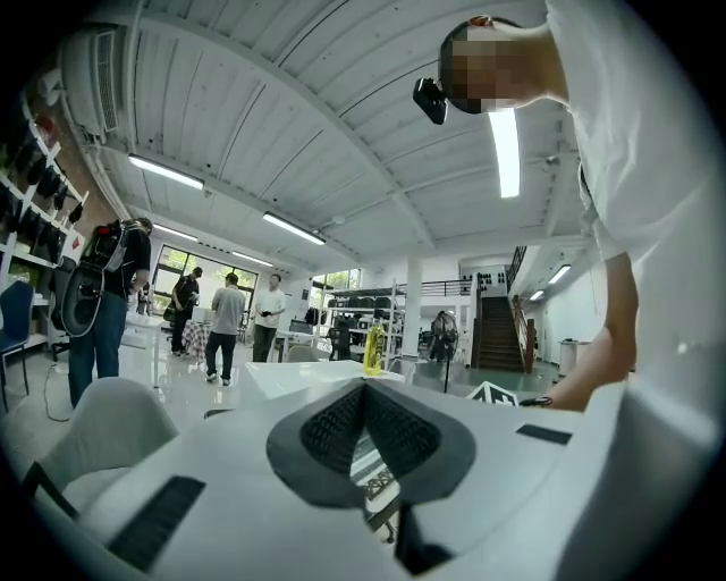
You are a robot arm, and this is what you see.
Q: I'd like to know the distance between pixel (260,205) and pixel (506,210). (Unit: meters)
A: 3.96 metres.
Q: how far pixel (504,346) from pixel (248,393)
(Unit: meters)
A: 6.19 metres.
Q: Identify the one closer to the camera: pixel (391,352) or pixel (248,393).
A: Pixel (248,393).
